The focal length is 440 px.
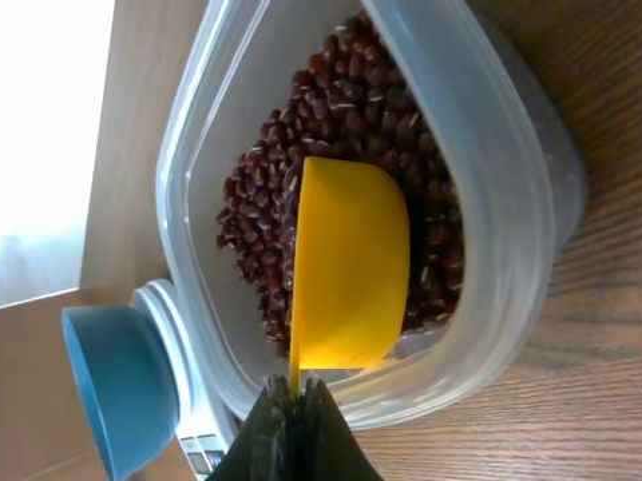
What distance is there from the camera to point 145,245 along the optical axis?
1.685 feet

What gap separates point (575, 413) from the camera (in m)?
0.139

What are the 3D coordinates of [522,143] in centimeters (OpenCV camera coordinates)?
(3.3, -1.6, 7.1)

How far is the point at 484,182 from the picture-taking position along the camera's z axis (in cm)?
7.1

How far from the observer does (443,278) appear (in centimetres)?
11.5

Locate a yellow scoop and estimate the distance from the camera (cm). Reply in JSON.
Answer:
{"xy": [345, 261], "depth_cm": 10.4}

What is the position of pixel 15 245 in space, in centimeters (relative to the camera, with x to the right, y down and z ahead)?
(-58.7, 0.9, 80.3)

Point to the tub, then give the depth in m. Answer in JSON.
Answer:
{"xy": [494, 229], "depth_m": 0.071}

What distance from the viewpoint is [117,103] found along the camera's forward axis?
0.495 metres

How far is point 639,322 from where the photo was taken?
4.73 inches

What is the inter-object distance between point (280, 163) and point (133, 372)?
0.272 m

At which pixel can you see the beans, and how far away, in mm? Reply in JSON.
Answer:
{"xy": [278, 174], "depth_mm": 159}

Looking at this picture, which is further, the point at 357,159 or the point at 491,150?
the point at 357,159

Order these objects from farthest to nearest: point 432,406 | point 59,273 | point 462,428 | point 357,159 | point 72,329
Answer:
point 59,273, point 72,329, point 462,428, point 357,159, point 432,406

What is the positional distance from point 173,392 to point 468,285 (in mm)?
362

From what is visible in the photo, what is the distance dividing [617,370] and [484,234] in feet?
0.293

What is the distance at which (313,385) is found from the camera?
0.085m

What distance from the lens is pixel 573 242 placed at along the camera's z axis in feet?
0.421

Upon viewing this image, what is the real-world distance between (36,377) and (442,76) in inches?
48.94

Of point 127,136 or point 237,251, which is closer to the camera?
point 237,251
